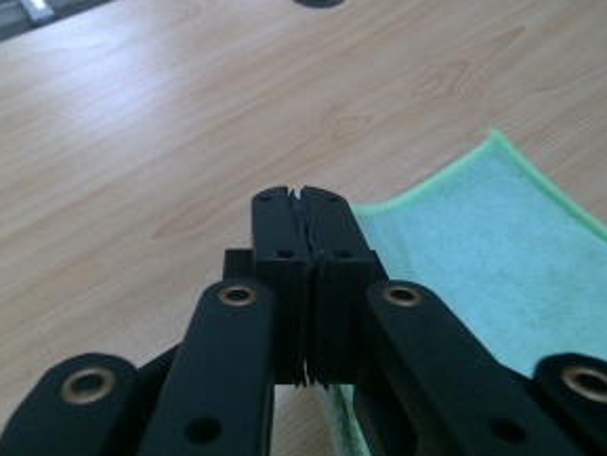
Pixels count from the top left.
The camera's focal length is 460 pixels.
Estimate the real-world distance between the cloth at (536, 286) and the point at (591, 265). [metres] 0.036 metres or so.
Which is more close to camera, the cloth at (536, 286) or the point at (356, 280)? The point at (356, 280) is closer to the camera.
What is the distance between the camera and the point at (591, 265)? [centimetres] Estimated at 25.1 centimetres.
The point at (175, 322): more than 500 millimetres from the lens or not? no
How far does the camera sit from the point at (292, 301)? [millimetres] Depth: 88 millimetres.
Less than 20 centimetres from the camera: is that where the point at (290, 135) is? no
